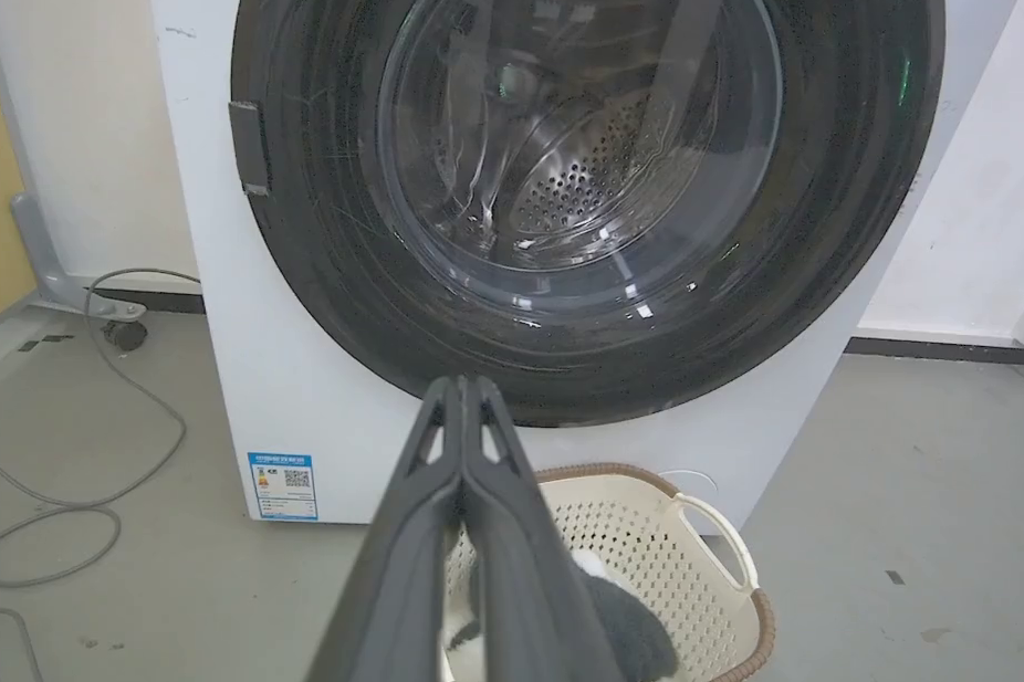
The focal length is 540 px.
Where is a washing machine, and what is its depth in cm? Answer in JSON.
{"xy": [554, 185], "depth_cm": 47.9}
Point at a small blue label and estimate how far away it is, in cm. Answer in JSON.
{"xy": [284, 483], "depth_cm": 61.4}
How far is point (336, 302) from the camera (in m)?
0.45
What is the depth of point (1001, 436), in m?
0.96
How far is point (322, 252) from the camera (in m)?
0.43
